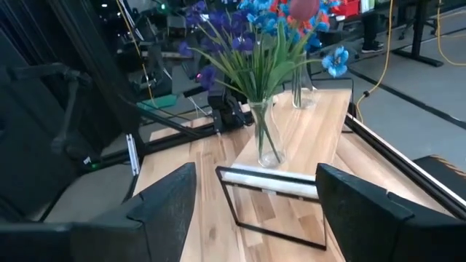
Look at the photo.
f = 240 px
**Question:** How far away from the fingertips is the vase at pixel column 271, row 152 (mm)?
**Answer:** I'd put it at 367mm.

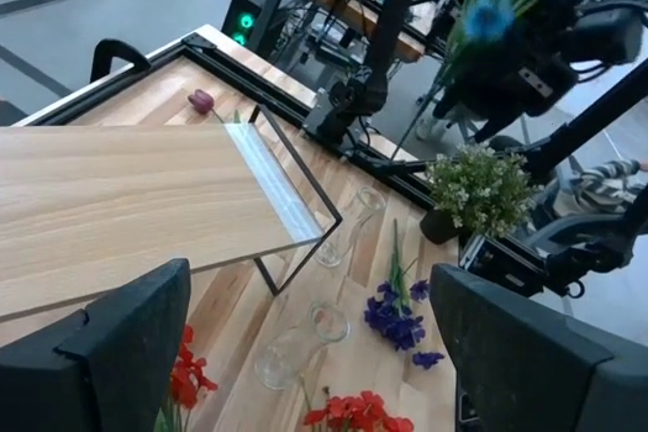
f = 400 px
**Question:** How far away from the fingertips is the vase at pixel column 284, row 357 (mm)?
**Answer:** I'd put it at 418mm.

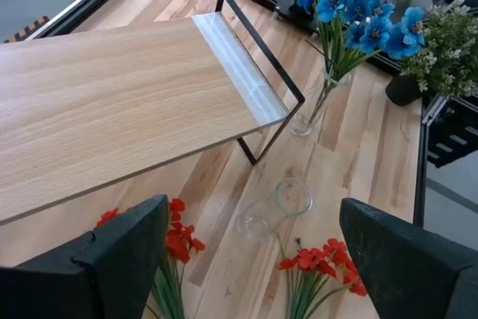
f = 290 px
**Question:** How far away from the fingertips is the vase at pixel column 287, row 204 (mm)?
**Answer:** I'd put it at 378mm.

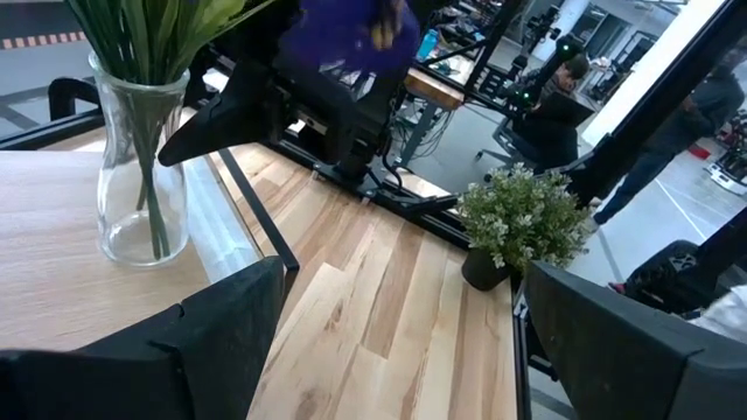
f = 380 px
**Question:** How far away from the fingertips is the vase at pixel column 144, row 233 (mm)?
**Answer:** I'd put it at 231mm.

